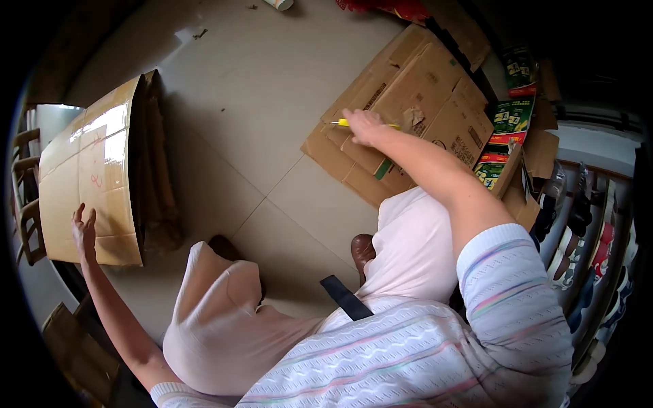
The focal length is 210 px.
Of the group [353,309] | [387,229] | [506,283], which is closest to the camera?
[506,283]

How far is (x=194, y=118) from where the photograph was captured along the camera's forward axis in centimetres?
43.6

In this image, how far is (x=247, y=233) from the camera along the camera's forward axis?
550 mm

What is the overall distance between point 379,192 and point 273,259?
1.177 ft

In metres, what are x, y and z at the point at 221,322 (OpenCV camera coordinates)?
(-0.144, 0.166, 0.213)

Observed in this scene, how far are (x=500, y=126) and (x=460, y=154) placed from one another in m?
0.253

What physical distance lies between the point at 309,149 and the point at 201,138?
292 millimetres

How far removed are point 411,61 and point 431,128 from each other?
212 mm

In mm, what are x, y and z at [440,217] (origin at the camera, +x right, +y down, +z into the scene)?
(171, 32, 293)

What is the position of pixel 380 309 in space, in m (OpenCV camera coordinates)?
(0.083, 0.185, 0.304)

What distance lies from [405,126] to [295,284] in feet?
1.826

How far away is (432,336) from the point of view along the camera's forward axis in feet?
0.513

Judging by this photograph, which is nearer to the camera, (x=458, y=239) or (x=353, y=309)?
(x=458, y=239)

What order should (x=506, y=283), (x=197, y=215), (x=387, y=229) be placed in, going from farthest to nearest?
(x=197, y=215)
(x=387, y=229)
(x=506, y=283)

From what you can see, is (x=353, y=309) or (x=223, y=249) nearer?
(x=353, y=309)

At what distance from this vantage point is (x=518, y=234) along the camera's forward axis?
13.4 centimetres

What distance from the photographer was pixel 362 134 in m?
0.404

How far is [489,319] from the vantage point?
11.0 cm

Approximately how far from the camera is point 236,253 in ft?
1.793

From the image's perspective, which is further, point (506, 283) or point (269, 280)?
point (269, 280)

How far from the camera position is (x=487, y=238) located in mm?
154

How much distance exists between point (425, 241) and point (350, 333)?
0.588 ft

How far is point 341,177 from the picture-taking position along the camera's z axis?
56.4 cm
